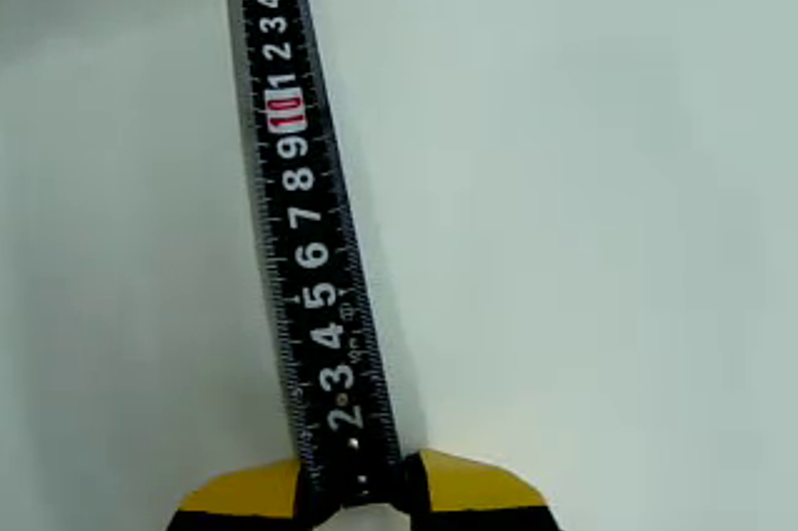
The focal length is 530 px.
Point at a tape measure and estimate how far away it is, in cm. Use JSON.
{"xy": [333, 376], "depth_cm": 11.6}
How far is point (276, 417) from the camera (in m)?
0.13
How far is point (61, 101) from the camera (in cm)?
15.7
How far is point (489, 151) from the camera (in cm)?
14.3
